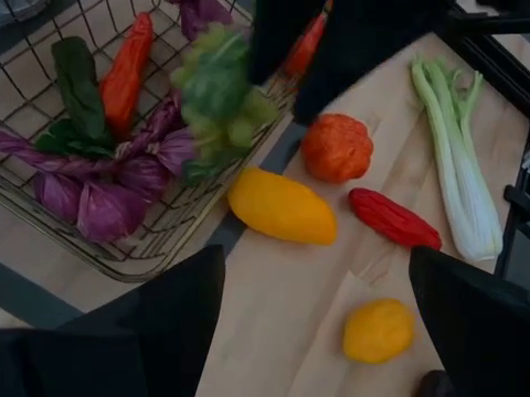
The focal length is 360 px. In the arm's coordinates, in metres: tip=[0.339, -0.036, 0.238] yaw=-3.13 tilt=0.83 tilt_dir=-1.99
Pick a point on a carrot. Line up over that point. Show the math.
Carrot: pixel (127, 68)
Going straight down, the gripper lands at: (187, 318)
Gap right in the image ≈ -0.085 m
Gap up in the image ≈ 0.207 m
Image right, in the arm's axes = (cos(yaw), sin(yaw)) = (cos(-3.13), sin(-3.13)) = (-1.000, -0.012)
Image up, in the arm's axes = (-sin(yaw), cos(yaw)) = (0.012, -1.000)
Move = gap right × image right + gap up × image up = -0.085 × (-1.000, -0.012) + 0.207 × (0.012, -1.000) = (0.087, -0.206) m
New position = tip + move = (0.339, -0.036) + (0.087, -0.206) = (0.426, -0.242) m
Distance to move = √(0.087² + (-0.206)²) = 0.224 m
Lined up already (within 0.02 m)? 0.224 ≥ 0.02, so no
